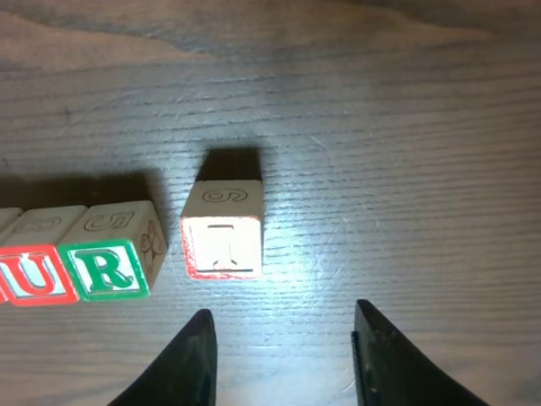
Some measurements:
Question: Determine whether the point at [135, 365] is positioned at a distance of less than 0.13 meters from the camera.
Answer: No.

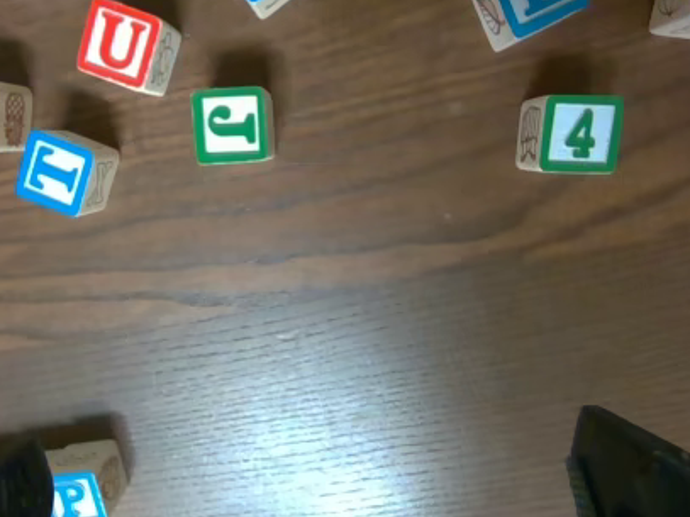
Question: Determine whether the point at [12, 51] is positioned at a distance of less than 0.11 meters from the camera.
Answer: No.

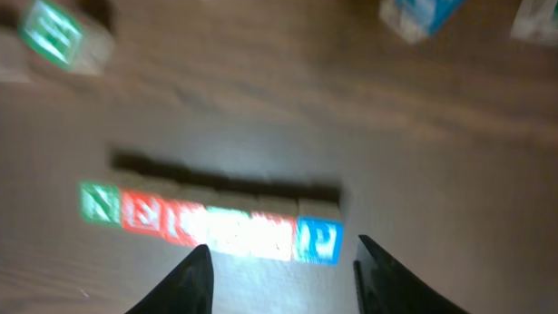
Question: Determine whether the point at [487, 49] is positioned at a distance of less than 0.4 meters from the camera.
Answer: Yes.

